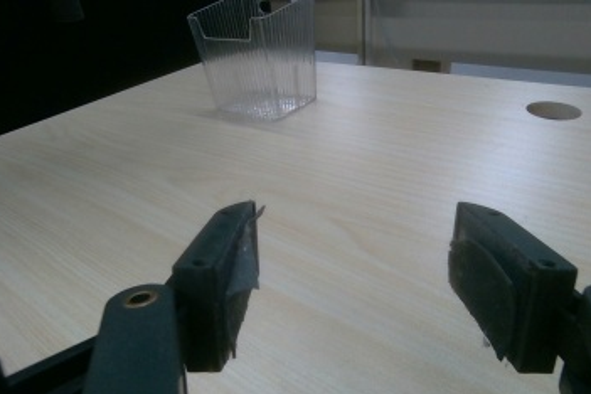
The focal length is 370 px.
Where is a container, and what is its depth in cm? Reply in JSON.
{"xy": [253, 34], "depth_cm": 35.0}
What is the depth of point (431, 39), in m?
1.603
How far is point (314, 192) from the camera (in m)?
0.287
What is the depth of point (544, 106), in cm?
38.4
